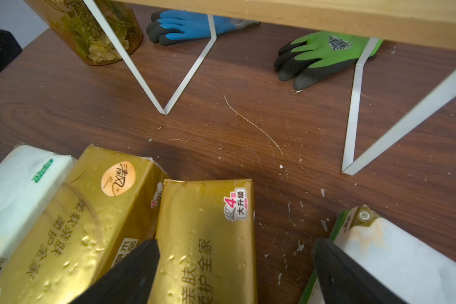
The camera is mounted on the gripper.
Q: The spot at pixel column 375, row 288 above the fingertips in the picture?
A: no
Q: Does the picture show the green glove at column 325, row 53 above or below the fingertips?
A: above
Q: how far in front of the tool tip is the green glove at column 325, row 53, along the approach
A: 10.7 in
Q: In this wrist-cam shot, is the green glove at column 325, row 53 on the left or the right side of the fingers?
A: right
